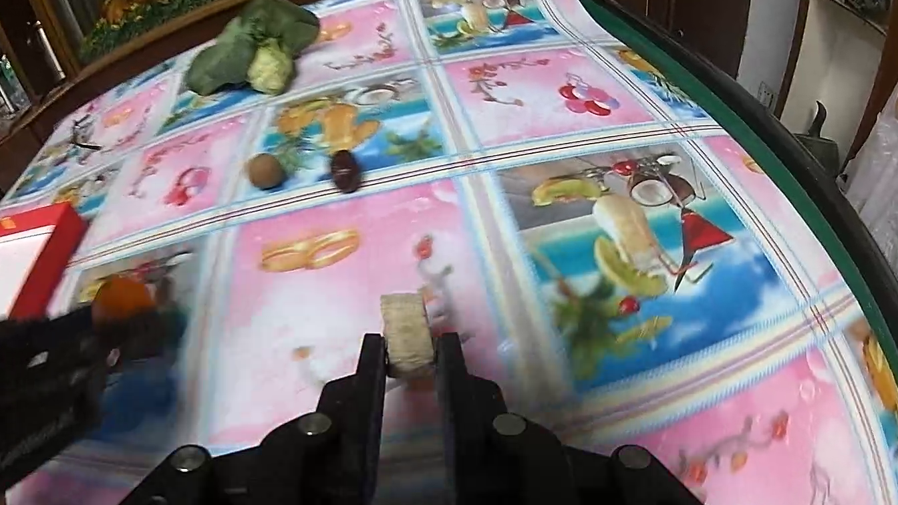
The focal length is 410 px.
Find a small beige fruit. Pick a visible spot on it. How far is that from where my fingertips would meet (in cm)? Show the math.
Where the fingertips would meet: pixel (410, 356), depth ≈ 12.9 cm
Small beige fruit: pixel (407, 341), depth ≈ 11.5 cm
Ahead = object depth − fingertip depth = 11.5 − 12.9 = -1.4 cm
Right of the fingertips ≈ -0.1 cm
Down from the fingertips ≈ -0.9 cm
Distance = √(ahead² + right² + down²) = √((-1.4)² + (-0.1)² + (-0.9)²) = 1.7 cm
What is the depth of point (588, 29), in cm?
32.3
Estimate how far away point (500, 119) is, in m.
0.237
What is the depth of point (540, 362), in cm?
13.5
